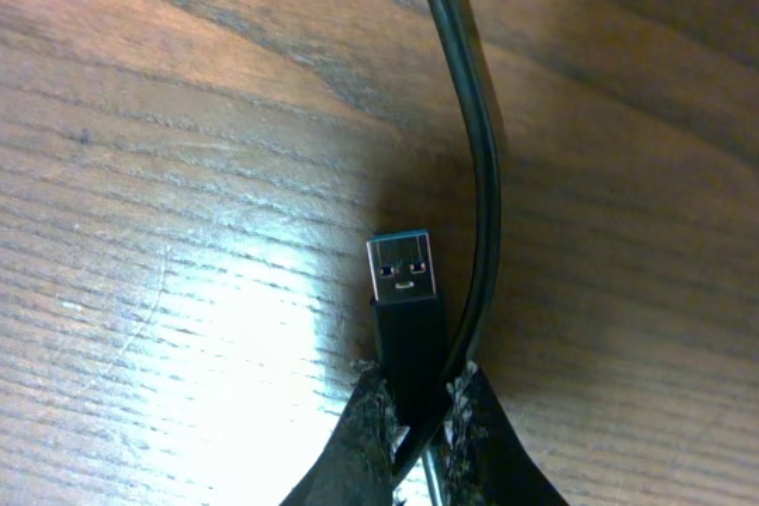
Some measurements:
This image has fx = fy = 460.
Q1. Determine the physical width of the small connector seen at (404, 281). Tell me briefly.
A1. Maybe 0.011 metres.

